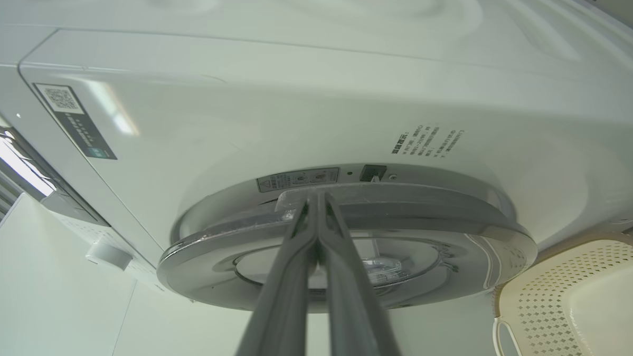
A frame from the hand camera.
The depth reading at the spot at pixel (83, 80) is 5 inches.
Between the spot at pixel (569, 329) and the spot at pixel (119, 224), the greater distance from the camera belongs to the spot at pixel (569, 329).
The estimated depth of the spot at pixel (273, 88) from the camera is 5 inches.
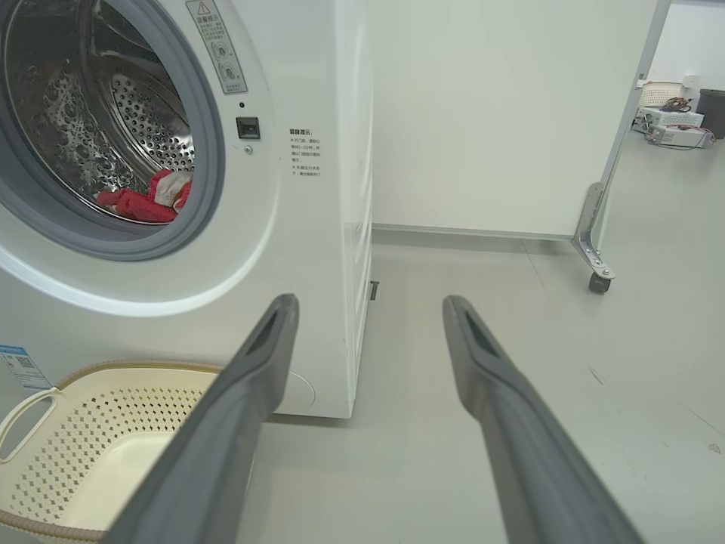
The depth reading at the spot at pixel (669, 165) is 68 inches.
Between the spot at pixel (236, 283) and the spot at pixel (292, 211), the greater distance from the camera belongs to the spot at pixel (236, 283).
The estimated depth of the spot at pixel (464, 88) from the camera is 32 inches.
